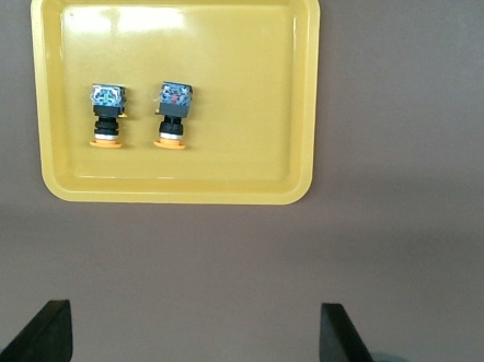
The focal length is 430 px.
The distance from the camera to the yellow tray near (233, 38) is five hundred fourteen millimetres.
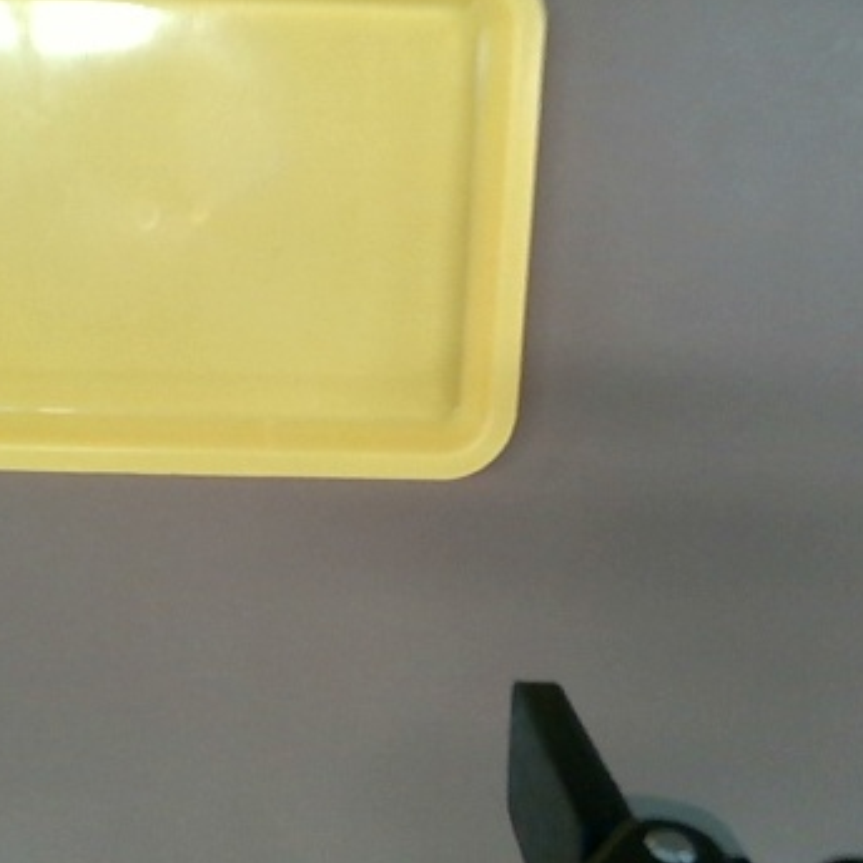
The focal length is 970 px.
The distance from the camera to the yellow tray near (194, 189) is five hundred two millimetres.
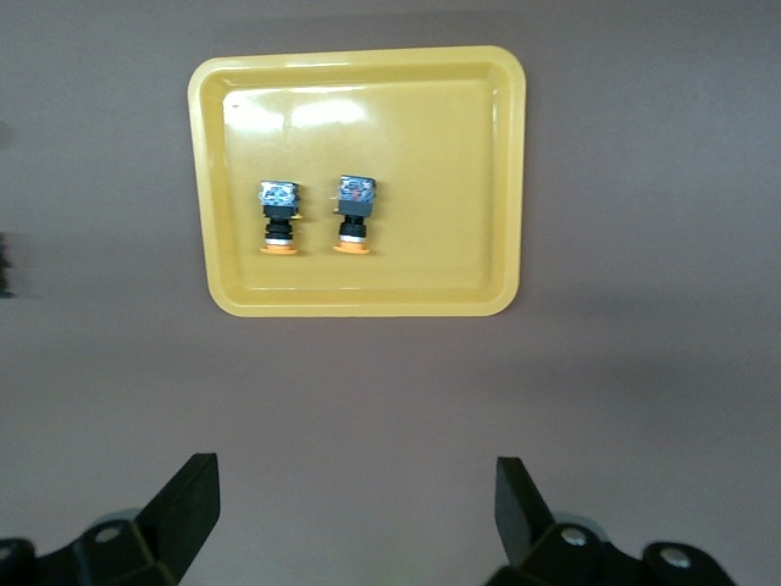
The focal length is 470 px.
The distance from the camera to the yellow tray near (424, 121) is four hundred eighty-five millimetres.
